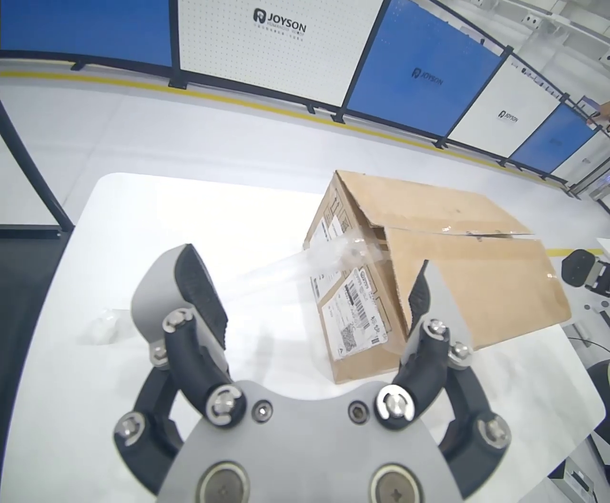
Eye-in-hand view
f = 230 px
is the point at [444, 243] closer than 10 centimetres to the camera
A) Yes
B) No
B
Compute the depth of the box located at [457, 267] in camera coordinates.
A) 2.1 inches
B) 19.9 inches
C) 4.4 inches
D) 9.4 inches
D
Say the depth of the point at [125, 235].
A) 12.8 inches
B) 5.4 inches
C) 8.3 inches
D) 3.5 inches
A
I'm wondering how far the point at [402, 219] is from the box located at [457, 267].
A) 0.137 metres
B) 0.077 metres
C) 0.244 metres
B
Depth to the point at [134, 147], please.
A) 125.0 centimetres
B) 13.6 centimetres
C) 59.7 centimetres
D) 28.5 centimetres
A
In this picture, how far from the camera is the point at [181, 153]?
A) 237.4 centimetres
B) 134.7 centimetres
B
